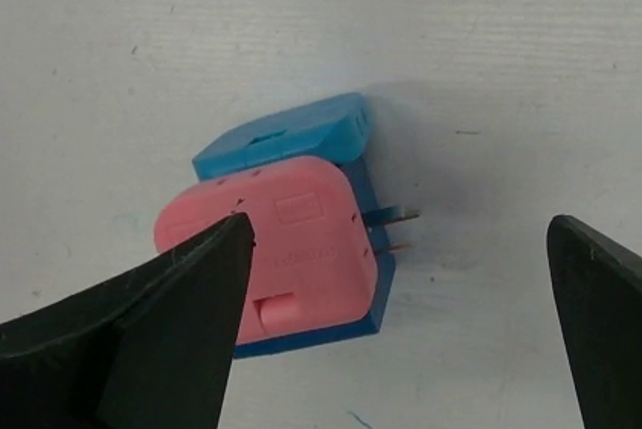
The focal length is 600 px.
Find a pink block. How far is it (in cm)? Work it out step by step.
Location: (311, 277)
Edges: (244, 172), (287, 333)
Size in pixels = √((287 - 244)² + (333 - 172)²) = 167 px
Physical size ≈ 5.5 cm
Depth = focal length × physical size / size in pixels = 600 × 5.5 / 167 = 19.8 cm
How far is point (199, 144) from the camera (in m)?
0.277
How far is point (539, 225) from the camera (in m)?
0.256
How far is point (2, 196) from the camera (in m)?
0.296
